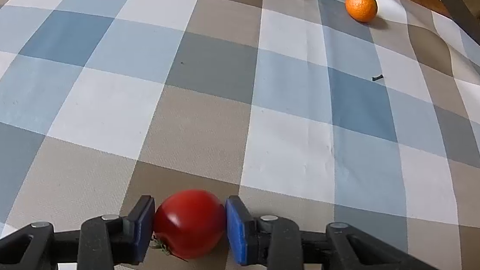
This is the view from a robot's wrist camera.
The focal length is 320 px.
Find the true width of the red tomato at (191, 219).
about 3.2 cm

Say which is more distant from the camera: the red tomato at (191, 219) or the small orange at (360, 4).
the small orange

